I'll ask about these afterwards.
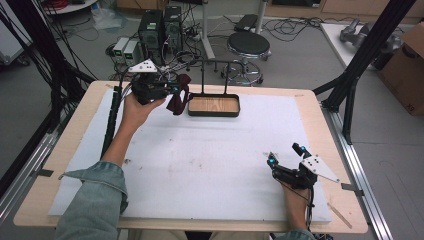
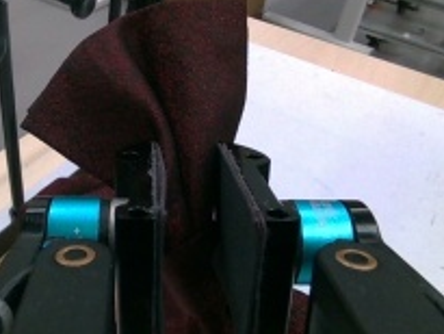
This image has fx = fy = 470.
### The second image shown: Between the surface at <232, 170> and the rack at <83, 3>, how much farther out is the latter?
~8 cm

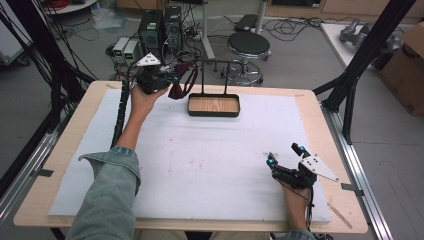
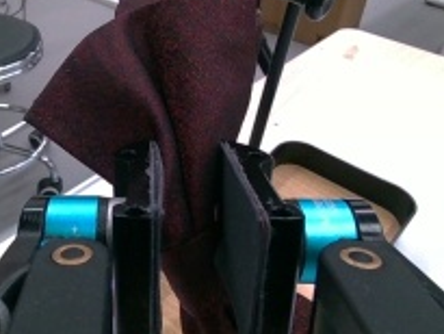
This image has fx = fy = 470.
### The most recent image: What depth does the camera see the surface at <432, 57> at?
~62 cm

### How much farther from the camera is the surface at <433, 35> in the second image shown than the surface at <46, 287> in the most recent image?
220 cm

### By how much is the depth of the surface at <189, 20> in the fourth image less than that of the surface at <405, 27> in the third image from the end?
220 cm

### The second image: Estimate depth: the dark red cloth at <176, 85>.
~9 cm

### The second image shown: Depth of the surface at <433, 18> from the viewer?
~241 cm

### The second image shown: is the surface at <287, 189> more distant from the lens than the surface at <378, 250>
yes

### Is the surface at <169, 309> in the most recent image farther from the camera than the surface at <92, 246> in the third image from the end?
yes

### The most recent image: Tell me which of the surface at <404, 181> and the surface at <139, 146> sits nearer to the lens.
the surface at <139, 146>

